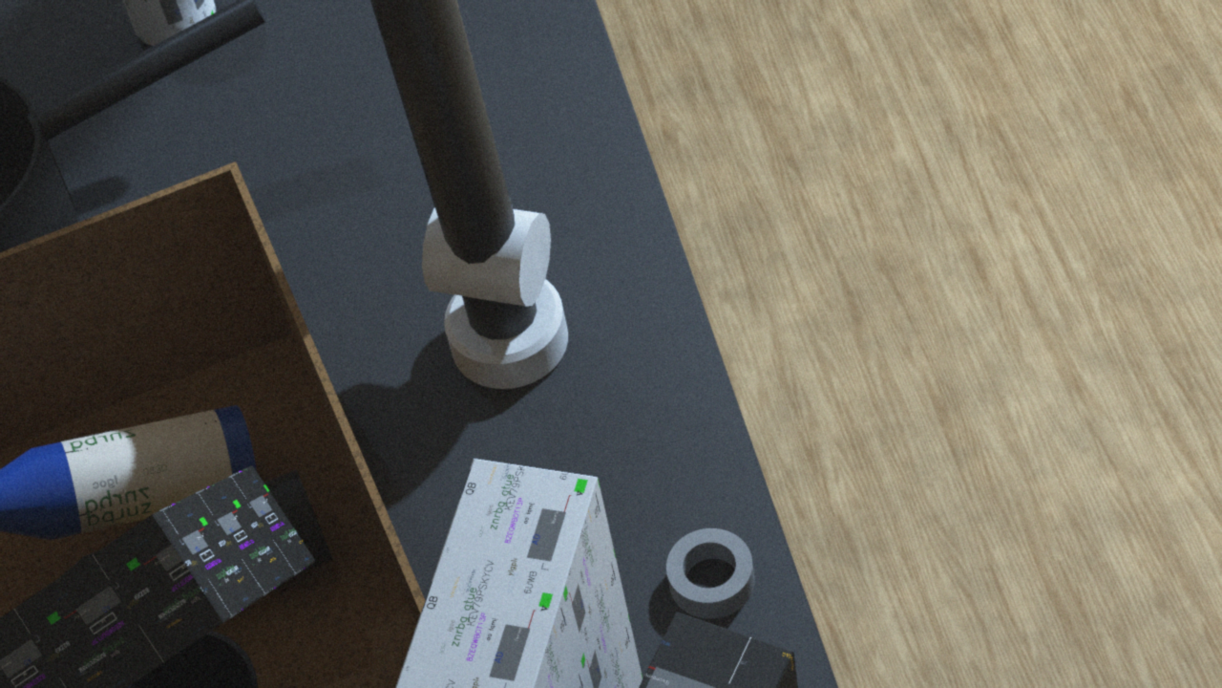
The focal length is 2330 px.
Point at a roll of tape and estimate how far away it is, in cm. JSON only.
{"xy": [703, 550], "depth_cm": 140.7}
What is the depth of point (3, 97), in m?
1.619
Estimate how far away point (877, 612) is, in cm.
208.9
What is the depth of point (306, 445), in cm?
149.9
